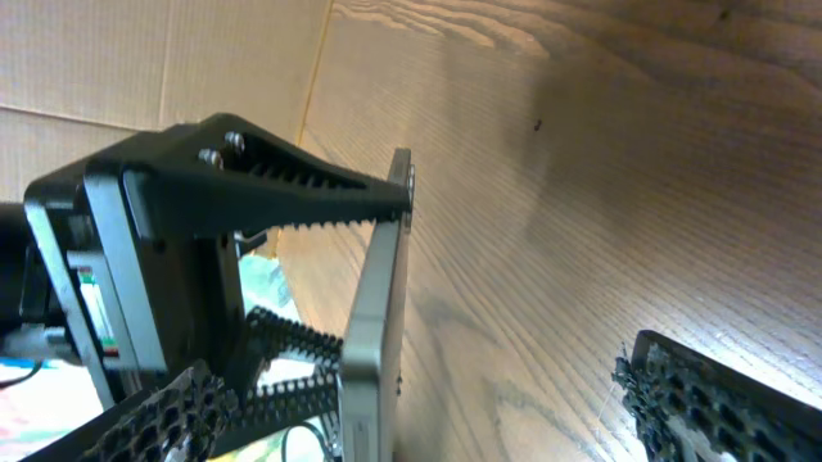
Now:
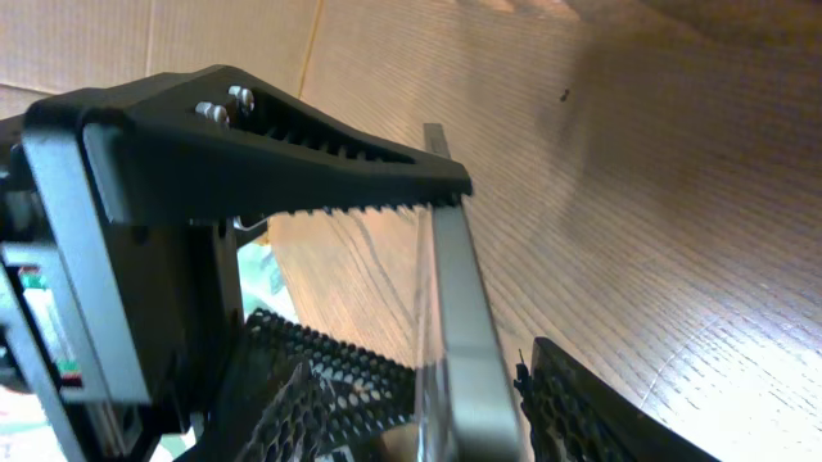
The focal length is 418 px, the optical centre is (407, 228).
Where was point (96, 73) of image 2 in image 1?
[116, 100]
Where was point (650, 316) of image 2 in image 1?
[610, 326]
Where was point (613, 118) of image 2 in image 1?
[578, 147]
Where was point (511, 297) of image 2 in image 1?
[493, 309]
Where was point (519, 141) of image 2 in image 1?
[499, 166]
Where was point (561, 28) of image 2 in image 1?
[534, 64]
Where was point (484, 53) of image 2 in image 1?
[469, 83]
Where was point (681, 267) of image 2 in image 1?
[634, 282]
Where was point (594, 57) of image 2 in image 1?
[561, 91]
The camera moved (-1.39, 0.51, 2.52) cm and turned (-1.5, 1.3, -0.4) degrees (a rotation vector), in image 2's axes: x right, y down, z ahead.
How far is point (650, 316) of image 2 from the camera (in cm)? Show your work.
Same point in image 1: (610, 326)
Lens distortion: small
Without the rotation = (610, 326) rotated by (1.5, -1.3, 0.4) degrees = (597, 315)
Parallax in x = 597 - 650 = -53 px
Pixels from centre = 597 - 407 = 190 px
Depth = (focal length * move right - pixels from centre * move ahead) / parallax = (418 * (-1.39) - 190 * 2.52) / (-53) = (-581.02 - 478.8) / (-53) = -1059.82 / (-53) = 20.0 cm
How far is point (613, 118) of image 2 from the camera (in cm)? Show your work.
Same point in image 1: (578, 147)
Lens distortion: small
Without the rotation = (578, 147) rotated by (1.5, -1.3, 0.4) degrees = (569, 138)
Parallax in x = 569 - 613 = -44 px
Pixels from centre = 569 - 407 = 162 px
Depth = (focal length * move right - pixels from centre * move ahead) / parallax = (418 * (-1.39) - 162 * 2.52) / (-44) = (-581.02 - 408.24) / (-44) = -989.26 / (-44) = 22.5 cm
